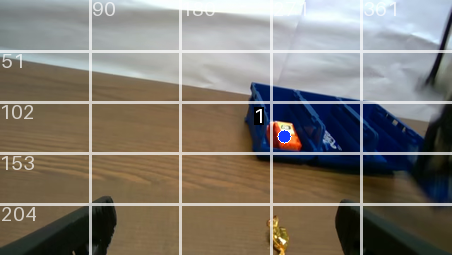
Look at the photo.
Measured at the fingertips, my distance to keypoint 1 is 316 mm.
